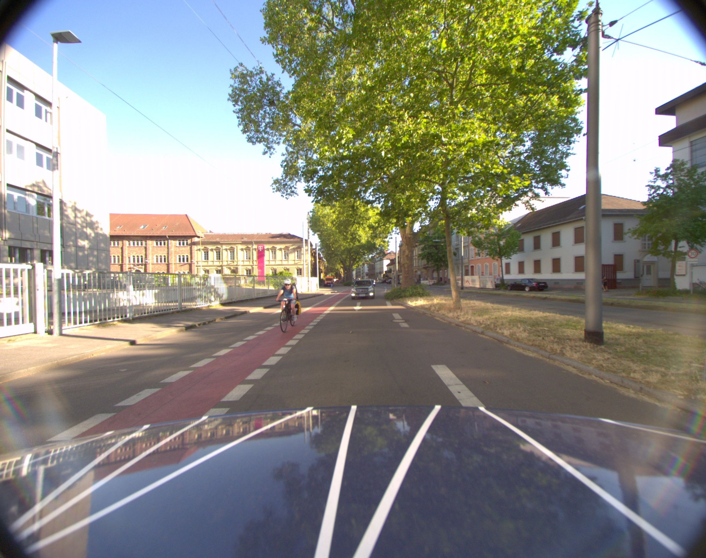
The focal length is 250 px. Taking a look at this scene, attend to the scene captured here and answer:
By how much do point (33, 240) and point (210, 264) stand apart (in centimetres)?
3096

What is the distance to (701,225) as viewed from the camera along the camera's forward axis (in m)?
15.2

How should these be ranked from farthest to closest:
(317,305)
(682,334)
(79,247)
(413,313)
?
(79,247) > (317,305) > (413,313) > (682,334)

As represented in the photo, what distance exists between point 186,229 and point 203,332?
56382 millimetres

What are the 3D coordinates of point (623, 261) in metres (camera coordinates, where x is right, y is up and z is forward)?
(28.36, 2.12, 26.16)

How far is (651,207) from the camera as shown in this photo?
53.0 ft

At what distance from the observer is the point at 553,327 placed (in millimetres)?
6804

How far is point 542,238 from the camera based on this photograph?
32580 mm

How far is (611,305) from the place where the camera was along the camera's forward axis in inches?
500

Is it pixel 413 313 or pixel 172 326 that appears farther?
pixel 413 313

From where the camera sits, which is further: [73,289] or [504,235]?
[504,235]

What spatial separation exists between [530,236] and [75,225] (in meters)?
54.9

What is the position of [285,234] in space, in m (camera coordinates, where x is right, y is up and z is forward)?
(-16.16, 11.09, 58.55)

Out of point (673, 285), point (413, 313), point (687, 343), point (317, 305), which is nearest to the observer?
point (687, 343)

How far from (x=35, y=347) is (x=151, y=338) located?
2.35 m

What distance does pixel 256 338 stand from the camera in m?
7.46

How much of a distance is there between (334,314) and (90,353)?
317 inches

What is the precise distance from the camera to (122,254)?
2050 inches

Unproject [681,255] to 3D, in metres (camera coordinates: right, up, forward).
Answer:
(22.53, 1.82, 17.09)

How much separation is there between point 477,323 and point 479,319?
26.4 inches

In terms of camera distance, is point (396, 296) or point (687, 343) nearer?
point (687, 343)

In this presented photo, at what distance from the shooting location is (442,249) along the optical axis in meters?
50.5

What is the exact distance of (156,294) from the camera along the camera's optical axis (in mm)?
16238
